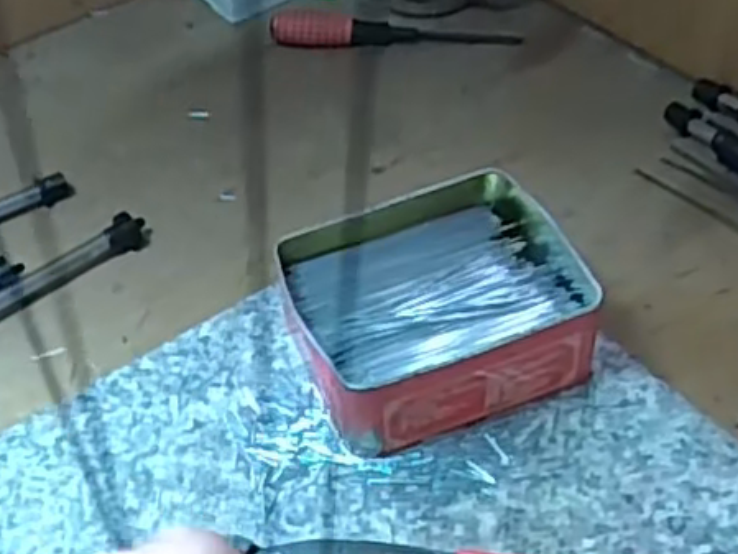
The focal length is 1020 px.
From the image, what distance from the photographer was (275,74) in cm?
68.1

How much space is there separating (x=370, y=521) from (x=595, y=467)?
9.6cm

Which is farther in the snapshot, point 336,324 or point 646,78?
point 646,78

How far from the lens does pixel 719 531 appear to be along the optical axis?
40.3 centimetres

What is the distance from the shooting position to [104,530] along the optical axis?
0.413 metres

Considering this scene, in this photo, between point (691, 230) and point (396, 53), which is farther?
point (396, 53)

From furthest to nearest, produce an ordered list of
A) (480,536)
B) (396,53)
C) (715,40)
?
(396,53) > (715,40) > (480,536)

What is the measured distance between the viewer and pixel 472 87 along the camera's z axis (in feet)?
2.163

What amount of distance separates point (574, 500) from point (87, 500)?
203 mm

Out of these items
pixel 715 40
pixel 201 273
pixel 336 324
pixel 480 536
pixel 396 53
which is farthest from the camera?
pixel 396 53

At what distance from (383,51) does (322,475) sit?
357mm

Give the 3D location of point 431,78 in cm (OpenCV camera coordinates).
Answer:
(4.0, -12.9, 66.9)

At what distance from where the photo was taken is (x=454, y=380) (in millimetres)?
419

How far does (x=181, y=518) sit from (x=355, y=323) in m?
0.114

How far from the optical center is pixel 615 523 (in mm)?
406

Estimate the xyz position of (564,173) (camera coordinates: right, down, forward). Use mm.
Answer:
(112, -59, 594)

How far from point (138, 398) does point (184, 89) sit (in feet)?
0.942

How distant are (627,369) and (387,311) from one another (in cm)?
10.9

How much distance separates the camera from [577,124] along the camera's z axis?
62.5 cm

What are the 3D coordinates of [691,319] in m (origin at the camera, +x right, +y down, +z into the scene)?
(0.159, 0.021, 0.517)

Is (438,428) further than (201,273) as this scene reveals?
No

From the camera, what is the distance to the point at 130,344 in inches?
20.38

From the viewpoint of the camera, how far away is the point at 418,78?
0.668 m
